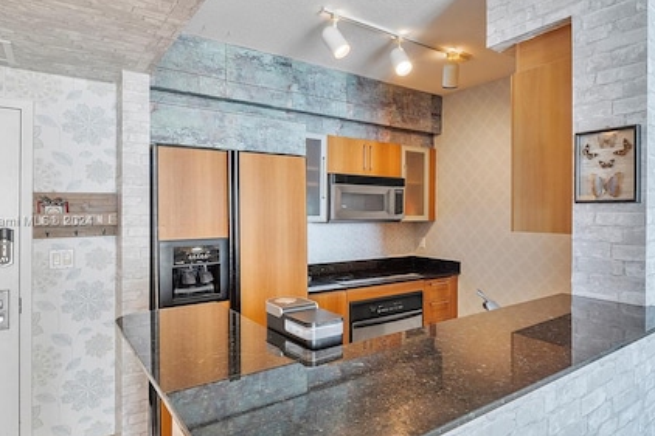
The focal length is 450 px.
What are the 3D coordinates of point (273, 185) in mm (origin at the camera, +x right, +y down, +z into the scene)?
(-347, -223, 3215)

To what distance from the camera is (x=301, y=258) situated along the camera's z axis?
131 inches

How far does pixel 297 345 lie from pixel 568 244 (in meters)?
2.52

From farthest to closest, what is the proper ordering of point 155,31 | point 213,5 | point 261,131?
point 261,131
point 213,5
point 155,31

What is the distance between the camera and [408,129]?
13.8ft

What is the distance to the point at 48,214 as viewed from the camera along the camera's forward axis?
116 inches

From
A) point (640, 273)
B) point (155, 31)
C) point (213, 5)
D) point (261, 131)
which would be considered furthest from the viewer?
point (261, 131)

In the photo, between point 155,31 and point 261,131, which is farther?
point 261,131

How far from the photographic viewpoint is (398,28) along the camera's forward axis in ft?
9.23

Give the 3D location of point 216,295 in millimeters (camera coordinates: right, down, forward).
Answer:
(-685, 497, 3025)

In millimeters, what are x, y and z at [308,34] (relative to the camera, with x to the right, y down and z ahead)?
(-107, -1186, 3001)

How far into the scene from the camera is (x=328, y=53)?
335 centimetres

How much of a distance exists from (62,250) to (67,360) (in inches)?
26.2

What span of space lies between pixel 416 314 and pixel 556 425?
8.93 ft

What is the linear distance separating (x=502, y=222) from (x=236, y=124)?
7.47ft

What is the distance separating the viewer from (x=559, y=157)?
1.98 m

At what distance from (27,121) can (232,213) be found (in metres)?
1.22

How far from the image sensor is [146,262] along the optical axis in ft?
9.57

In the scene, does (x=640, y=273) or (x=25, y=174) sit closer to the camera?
(x=640, y=273)

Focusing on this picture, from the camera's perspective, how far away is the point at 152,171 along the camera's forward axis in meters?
2.92

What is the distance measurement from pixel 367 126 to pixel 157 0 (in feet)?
7.75

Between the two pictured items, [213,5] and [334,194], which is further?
[334,194]

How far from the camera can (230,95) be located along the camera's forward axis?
10.8 feet
